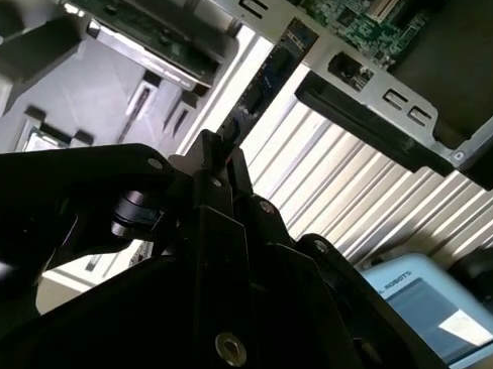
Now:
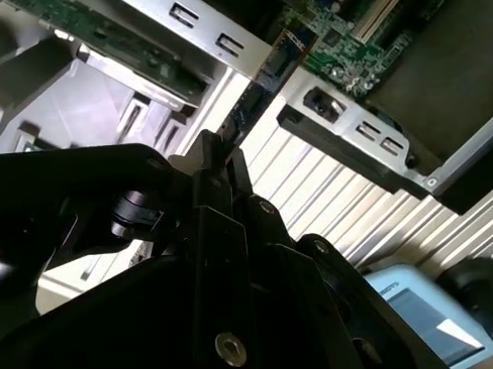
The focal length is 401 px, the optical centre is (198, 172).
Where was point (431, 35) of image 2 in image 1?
[449, 14]
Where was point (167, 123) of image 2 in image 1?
[176, 106]
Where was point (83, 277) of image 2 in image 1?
[88, 268]
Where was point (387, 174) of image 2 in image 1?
[411, 149]
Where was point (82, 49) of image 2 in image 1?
[92, 25]
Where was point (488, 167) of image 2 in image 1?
out of view
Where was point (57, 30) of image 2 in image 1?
[67, 4]
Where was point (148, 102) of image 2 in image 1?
[157, 83]
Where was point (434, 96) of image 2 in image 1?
[455, 74]
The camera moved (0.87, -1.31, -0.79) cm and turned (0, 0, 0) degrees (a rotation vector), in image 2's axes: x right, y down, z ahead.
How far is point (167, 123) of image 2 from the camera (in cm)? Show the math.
Same point in image 1: (176, 106)
Lens distortion: small
Corrected for the turn = (176, 106) rotated by (0, 0, 0) degrees = (176, 106)
Parallax in y = 106 - 123 = -17 px
Pixels from centre = 106 - 172 = -66 px
Depth = (focal length * move down - pixels from centre * move ahead) / parallax = (401 * (-1.31) - (-66) * (-0.79)) / (-17) = (-525.31 - 52.14) / (-17) = -577.45 / (-17) = 34.0 cm
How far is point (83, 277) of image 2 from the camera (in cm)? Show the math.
Same point in image 1: (88, 268)
Lens distortion: small
Corrected for the turn = (88, 268) rotated by (0, 0, 0) degrees = (88, 268)
Parallax in y = 268 - 277 = -9 px, too small to triangulate
Depth ~ 46.9 cm
